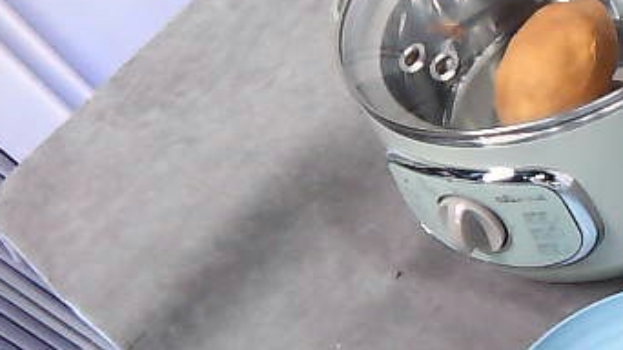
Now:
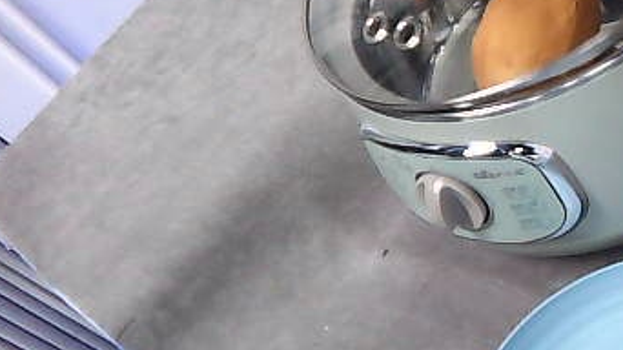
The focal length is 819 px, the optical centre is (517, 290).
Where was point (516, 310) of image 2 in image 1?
[528, 334]
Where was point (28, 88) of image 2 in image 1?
[38, 107]
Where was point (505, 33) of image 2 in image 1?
[527, 68]
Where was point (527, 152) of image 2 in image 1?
[548, 178]
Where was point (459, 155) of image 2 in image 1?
[481, 180]
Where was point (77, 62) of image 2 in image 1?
[88, 84]
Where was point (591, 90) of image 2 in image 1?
[610, 123]
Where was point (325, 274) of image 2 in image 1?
[338, 293]
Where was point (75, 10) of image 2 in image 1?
[90, 33]
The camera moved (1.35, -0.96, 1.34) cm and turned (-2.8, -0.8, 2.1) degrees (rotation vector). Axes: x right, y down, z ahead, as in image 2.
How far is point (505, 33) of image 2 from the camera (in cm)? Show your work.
Match in image 1: (527, 68)
Lens distortion: small
With the camera's turn undone = (527, 68) rotated by (2.8, 0.8, -2.1) degrees = (530, 24)
Parallax in x = 530 - 505 = 25 px
Pixels from centre = 530 - 517 = 13 px
Depth = (focal length × move right - pixels from centre × move ahead) / parallax = (819 × 1.35 - 13 × 1.34) / 25 = (1105.65 - 17.42) / 25 = 1088.23 / 25 = 43.5 cm
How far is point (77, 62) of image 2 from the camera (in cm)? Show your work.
Match in image 1: (88, 84)
Lens distortion: small
With the camera's turn undone = (88, 84) rotated by (2.8, 0.8, -2.1) degrees = (89, 58)
Parallax in x = 89 - 77 = 12 px
Pixels from centre = 89 - 517 = -428 px
Depth = (focal length × move right - pixels from centre × move ahead) / parallax = (819 × 1.35 - (-428) × 1.34) / 12 = (1105.65 - (-573.52)) / 12 = 1679.17 / 12 = 139.9 cm
